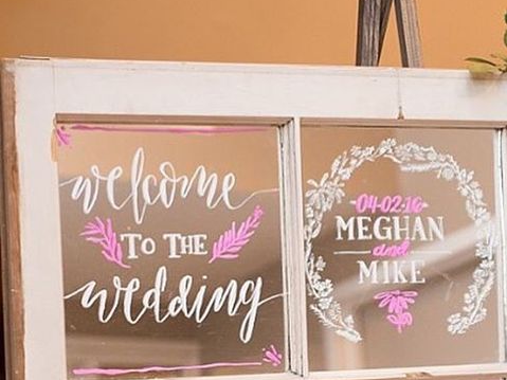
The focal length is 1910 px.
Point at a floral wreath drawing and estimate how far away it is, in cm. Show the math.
Pixel: (405, 163)
Opposite edges: (306, 222), (494, 235)
Size in pixels = √((494 - 306)² + (235 - 222)²) = 188 px
Actual size ≈ 25.0 cm
Depth = focal length × actual size / size in pixels = 1910 × 25.0 / 188 = 254.0 cm
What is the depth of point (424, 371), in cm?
254.7
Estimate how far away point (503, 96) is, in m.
2.54
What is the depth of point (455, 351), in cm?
256.6
